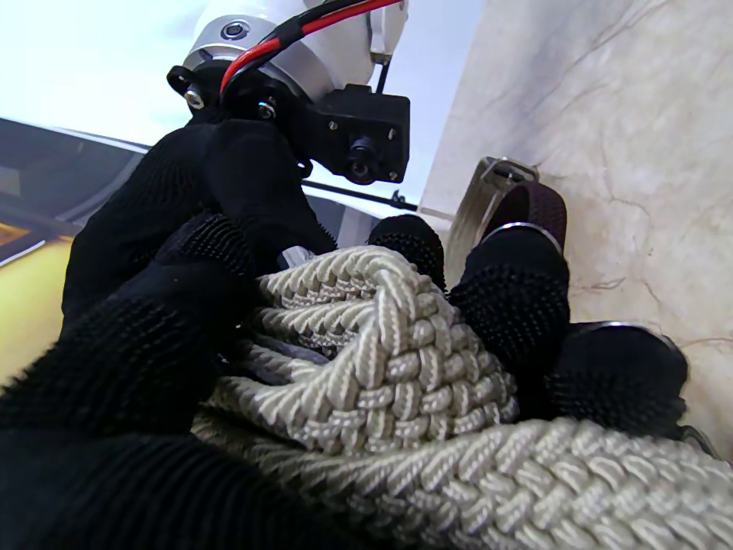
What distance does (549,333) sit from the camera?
0.080m

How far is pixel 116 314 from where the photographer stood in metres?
0.069

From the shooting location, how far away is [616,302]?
22.8cm

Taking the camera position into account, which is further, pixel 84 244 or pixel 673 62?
pixel 673 62

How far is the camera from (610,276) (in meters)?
0.238

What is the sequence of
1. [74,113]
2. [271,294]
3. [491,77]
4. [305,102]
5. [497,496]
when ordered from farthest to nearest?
[74,113], [491,77], [305,102], [271,294], [497,496]

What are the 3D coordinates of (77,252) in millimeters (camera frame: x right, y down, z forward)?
(-94, -7, 139)

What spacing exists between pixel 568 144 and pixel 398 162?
19.2 cm

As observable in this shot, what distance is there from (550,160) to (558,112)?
45mm

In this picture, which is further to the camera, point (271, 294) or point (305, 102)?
point (305, 102)

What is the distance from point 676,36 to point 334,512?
0.992 feet

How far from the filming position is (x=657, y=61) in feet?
0.799

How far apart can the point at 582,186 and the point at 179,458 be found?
12.06 inches

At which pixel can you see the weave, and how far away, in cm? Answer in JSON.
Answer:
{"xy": [378, 358], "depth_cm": 7.3}

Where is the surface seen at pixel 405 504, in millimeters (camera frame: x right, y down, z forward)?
(6, 35, 63)

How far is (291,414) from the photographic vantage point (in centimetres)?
7.2

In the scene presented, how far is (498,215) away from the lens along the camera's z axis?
34.1 cm

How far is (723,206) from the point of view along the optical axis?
0.582 feet
